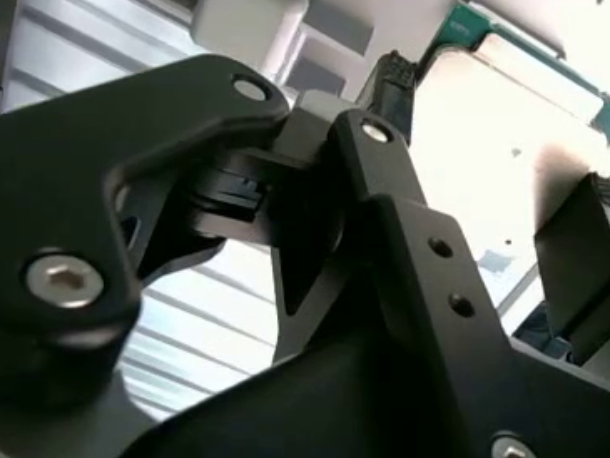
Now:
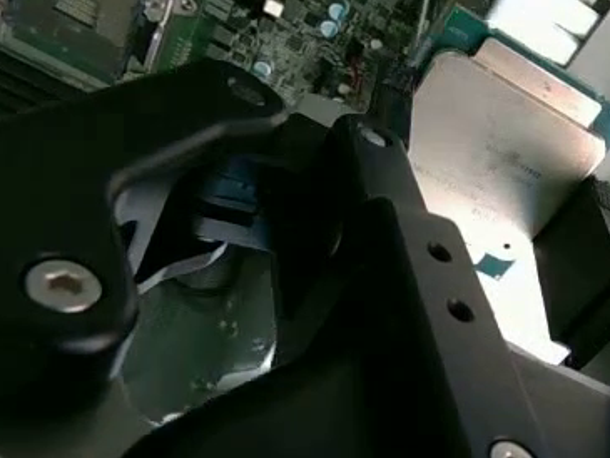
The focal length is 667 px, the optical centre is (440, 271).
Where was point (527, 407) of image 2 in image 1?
on the gripper
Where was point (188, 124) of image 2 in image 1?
on the gripper
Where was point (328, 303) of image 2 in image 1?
on the gripper
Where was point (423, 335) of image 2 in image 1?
on the gripper
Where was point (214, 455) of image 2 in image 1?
on the gripper
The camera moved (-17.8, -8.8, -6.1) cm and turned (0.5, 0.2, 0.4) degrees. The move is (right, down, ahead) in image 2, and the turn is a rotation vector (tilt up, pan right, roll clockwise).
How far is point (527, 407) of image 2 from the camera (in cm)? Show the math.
Match in image 1: it moves with the camera, so can't triangulate
Depth ≈ 7.5 cm
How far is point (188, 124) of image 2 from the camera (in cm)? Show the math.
Match in image 1: it moves with the camera, so can't triangulate
Depth ≈ 9.3 cm
